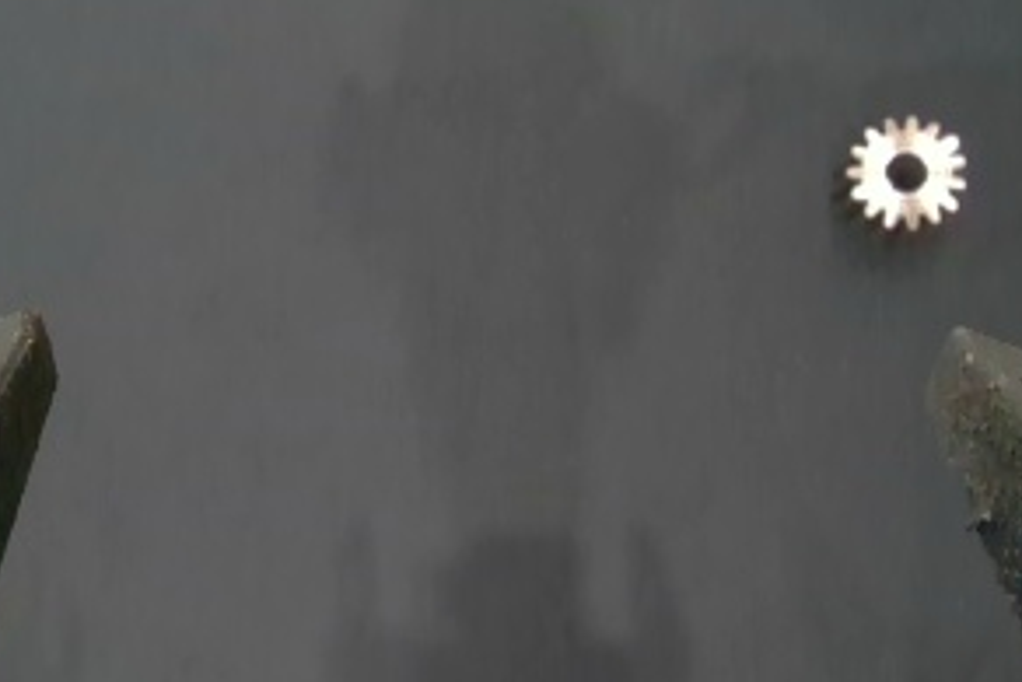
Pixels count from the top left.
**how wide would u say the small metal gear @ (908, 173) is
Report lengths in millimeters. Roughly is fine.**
~39mm

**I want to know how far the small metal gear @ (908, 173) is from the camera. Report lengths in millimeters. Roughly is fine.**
~417mm

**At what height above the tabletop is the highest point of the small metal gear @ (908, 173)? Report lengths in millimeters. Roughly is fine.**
~25mm

